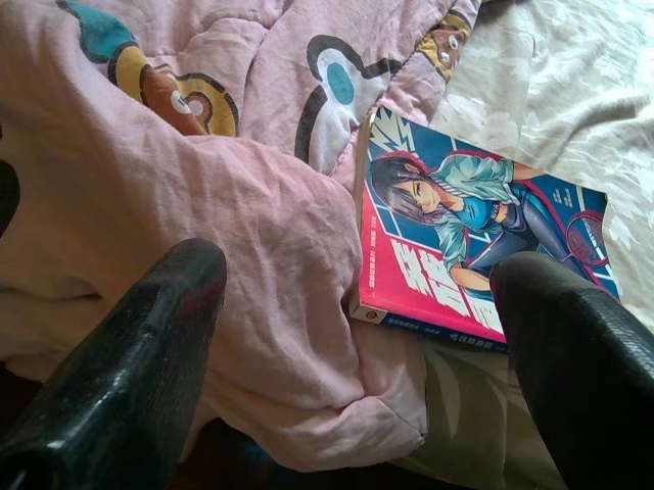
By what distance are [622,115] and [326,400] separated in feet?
1.43

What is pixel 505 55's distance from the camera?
0.41 m

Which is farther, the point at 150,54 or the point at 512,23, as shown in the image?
the point at 512,23

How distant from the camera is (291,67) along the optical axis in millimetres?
264

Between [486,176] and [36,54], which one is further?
[486,176]

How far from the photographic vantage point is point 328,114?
268 mm

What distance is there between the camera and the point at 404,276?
0.780 ft

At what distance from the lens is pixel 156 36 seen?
24.0 cm

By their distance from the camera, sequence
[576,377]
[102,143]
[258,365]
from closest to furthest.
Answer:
[576,377], [102,143], [258,365]

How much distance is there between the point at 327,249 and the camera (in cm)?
19.5

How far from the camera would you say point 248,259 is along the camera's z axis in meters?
0.18

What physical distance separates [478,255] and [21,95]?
0.859 ft

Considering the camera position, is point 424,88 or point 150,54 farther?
point 424,88

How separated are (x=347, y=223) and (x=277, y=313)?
2.22 inches

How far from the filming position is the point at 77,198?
0.18 m

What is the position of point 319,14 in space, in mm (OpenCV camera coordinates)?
(-11, -171, 291)

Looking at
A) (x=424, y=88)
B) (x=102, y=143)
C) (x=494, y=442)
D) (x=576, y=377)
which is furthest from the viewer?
(x=424, y=88)

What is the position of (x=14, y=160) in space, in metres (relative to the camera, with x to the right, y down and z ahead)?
(-0.151, -0.043, 0.190)

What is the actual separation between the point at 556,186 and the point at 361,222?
7.27 inches

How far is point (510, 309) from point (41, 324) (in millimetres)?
227

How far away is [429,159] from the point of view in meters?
0.29

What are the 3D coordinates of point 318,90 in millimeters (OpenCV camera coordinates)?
(-10, -106, 268)
